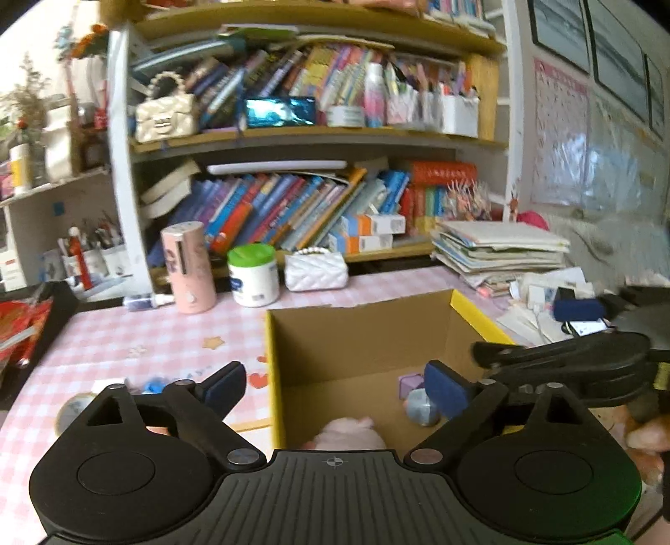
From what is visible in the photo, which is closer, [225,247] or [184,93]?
[184,93]

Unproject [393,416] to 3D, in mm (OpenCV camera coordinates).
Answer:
(67, 150, 347)

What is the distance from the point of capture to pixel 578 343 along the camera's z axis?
0.412ft

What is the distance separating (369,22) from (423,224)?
1.864 ft

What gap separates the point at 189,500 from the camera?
0.142 feet

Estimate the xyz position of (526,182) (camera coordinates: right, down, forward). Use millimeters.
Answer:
(804, -450, 1100)

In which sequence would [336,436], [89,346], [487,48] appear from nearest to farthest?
[336,436], [89,346], [487,48]

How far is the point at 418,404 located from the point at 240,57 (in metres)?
0.71

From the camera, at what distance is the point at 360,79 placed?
1.977 feet

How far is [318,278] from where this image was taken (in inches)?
24.21

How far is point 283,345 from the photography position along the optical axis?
35.9cm

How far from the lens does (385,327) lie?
37.7 cm

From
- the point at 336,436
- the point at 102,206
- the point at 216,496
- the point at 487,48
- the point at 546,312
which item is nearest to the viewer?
the point at 216,496

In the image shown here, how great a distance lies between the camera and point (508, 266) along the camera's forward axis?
58.0 centimetres

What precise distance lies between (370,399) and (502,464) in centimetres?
33.5

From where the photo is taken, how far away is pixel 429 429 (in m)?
0.32

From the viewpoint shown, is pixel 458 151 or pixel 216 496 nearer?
pixel 216 496

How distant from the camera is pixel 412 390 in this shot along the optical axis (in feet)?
1.11

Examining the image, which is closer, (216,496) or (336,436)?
(216,496)

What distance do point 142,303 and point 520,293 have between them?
78.4 cm

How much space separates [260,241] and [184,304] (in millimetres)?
240

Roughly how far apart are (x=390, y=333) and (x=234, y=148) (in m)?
0.54

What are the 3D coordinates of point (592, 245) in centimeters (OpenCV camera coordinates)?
(109.5, -18.9, 100.2)
